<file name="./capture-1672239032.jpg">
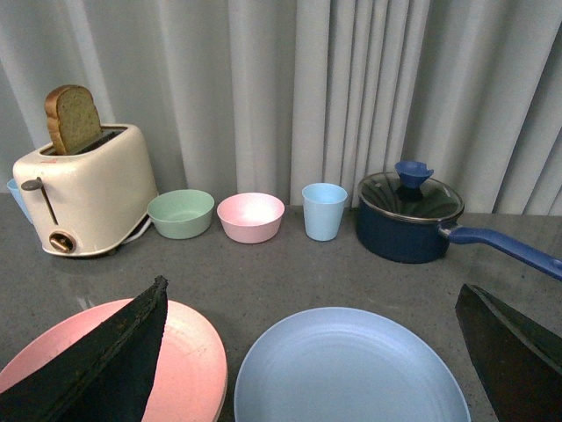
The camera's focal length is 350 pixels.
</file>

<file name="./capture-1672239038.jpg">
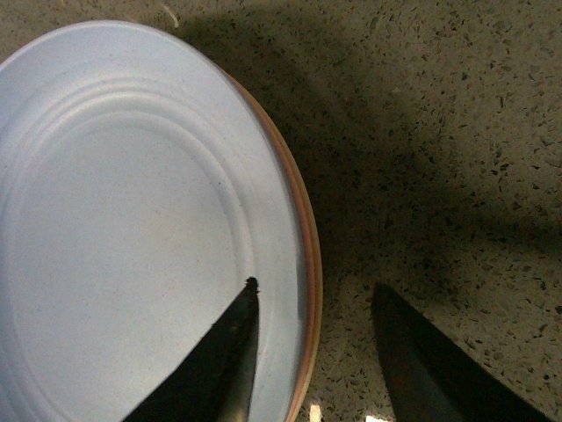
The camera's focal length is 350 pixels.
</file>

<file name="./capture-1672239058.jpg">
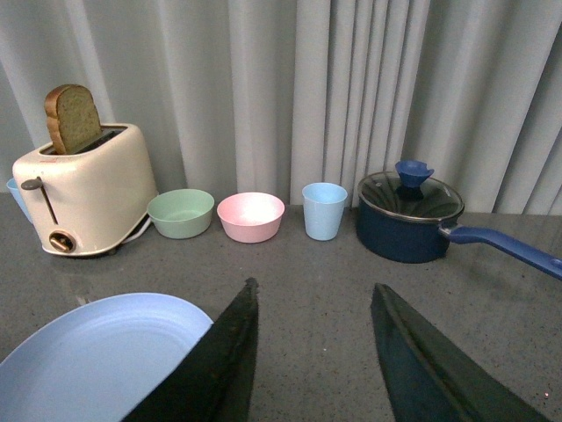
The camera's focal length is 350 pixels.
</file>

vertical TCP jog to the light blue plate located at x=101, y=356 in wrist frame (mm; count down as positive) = 259
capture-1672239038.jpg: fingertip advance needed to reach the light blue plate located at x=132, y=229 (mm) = 63
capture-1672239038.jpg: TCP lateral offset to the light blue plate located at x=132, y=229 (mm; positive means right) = -78
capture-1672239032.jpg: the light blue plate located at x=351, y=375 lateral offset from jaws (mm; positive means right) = 69
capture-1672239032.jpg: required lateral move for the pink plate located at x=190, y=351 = left
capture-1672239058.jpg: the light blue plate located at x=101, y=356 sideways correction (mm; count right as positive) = -209
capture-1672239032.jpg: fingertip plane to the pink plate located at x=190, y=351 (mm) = 191
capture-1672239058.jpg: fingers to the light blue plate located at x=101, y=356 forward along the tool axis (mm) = 179
